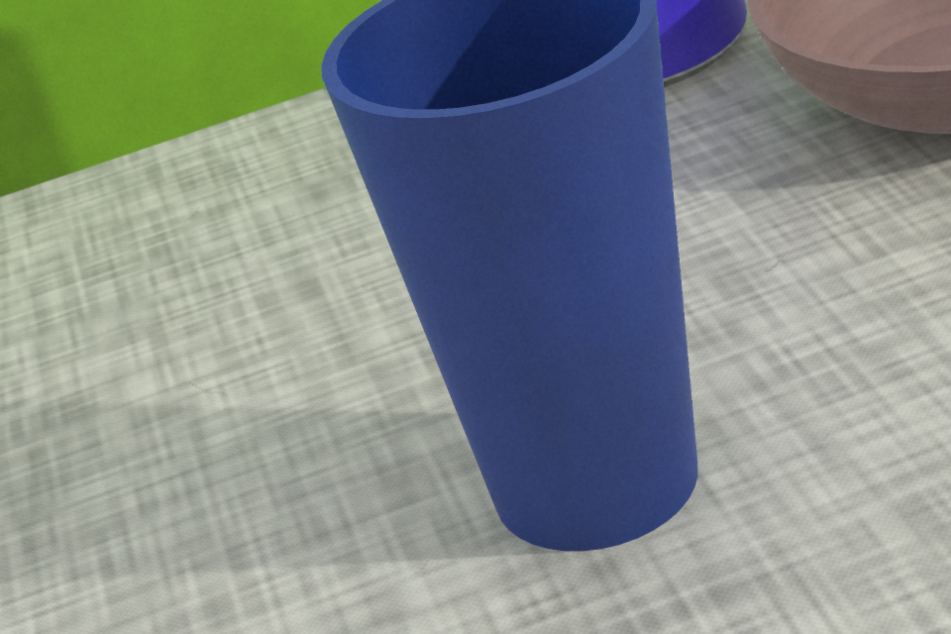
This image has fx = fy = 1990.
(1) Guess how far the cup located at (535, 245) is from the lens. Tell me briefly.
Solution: About 0.374m.
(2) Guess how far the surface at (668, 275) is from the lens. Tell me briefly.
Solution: About 0.399m.
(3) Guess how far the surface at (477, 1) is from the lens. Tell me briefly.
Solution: About 0.411m.
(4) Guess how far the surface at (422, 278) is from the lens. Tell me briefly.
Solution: About 0.391m.
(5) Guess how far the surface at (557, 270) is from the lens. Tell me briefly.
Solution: About 0.378m.
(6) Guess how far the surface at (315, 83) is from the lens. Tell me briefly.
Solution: About 0.861m.
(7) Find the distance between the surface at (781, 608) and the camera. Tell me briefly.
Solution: The surface at (781, 608) sits about 0.397m away.
